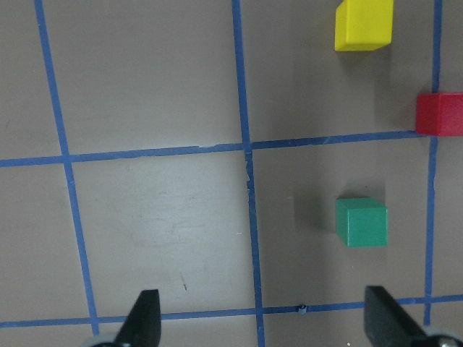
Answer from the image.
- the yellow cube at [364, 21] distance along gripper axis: 22.7 centimetres
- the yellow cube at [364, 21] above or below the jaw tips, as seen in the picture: above
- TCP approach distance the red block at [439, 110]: 23.5 centimetres
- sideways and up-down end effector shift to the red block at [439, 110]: 22.0 centimetres right; 10.5 centimetres up
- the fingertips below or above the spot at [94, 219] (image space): below
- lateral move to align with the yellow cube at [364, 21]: 12.7 centimetres right
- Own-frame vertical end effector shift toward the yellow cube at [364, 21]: up
